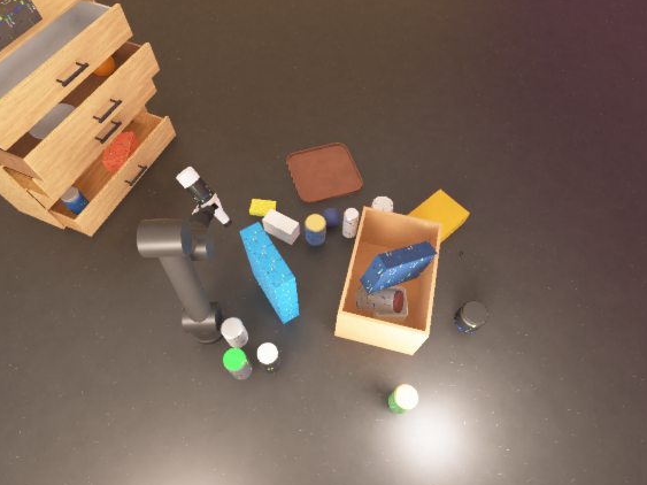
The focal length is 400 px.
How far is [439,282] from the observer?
143.1cm

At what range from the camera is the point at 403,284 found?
1.422 meters

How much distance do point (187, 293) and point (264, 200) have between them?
22.84 inches

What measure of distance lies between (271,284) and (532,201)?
1150mm

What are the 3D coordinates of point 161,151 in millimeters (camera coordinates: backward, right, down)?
(-1687, -682, -385)

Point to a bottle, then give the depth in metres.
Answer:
(201, 193), 1.300 metres

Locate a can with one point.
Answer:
(235, 332)

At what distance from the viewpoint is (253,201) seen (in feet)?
5.092

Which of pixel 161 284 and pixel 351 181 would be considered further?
pixel 351 181

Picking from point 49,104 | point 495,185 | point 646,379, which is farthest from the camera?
point 495,185

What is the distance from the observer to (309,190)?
161.5cm

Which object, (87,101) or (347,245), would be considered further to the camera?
(347,245)

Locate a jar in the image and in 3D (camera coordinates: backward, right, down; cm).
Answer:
(269, 358), at (-114.6, -15.3, 32.8)

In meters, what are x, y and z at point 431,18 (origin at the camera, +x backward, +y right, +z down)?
(-2.206, 0.605, -1.251)

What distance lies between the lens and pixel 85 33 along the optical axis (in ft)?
3.849

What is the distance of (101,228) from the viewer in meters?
1.517

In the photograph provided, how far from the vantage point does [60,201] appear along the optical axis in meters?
1.559

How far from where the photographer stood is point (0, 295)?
4.533 feet

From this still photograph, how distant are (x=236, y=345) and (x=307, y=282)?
32.3cm

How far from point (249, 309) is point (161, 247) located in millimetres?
525
